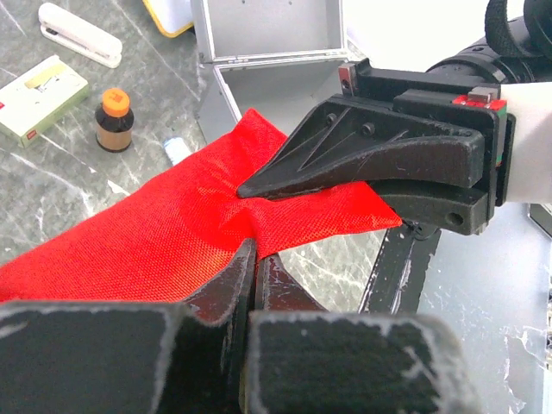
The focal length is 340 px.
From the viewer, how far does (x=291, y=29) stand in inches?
20.79

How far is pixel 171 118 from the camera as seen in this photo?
0.520 m

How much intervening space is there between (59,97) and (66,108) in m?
0.022

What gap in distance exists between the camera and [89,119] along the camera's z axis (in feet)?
1.528

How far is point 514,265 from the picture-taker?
803 mm

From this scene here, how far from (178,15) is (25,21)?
21.1 centimetres

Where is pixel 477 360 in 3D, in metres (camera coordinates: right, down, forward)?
(0.397, 0.296, 0.654)

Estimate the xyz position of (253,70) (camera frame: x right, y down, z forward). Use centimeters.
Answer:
(-3.2, -20.0, 48.5)

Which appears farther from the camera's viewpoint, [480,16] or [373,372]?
[480,16]

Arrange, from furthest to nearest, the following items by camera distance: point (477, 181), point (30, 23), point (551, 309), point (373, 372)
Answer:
1. point (551, 309)
2. point (30, 23)
3. point (477, 181)
4. point (373, 372)

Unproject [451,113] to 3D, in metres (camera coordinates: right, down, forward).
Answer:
(0.076, -0.041, 0.143)

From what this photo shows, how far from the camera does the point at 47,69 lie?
424 mm

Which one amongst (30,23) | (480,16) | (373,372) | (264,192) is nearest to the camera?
(373,372)

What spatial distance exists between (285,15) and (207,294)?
540mm

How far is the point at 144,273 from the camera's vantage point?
0.157 meters

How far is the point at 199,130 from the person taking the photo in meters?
0.536

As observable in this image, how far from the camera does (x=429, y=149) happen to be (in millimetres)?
143

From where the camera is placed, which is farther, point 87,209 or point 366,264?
point 366,264

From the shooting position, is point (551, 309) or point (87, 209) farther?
point (551, 309)

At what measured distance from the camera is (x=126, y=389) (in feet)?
0.102

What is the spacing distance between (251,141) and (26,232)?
1.106 ft

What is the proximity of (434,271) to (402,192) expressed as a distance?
1.912 feet

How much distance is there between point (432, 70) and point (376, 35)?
2.363 feet
